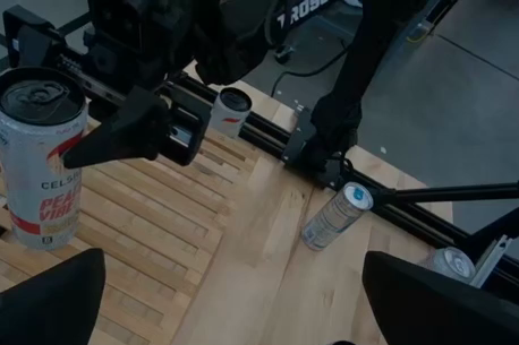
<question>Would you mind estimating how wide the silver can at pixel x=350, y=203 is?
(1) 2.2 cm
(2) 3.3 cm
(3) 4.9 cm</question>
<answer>(3)</answer>
